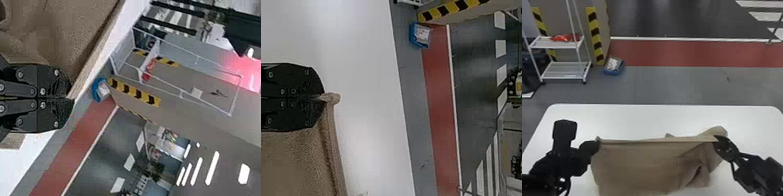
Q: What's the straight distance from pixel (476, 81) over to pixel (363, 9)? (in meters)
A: It comes to 4.13 m.
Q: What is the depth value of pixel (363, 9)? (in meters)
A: Around 0.41 m.
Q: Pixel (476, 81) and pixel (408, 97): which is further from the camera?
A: Pixel (476, 81) is the more distant one.
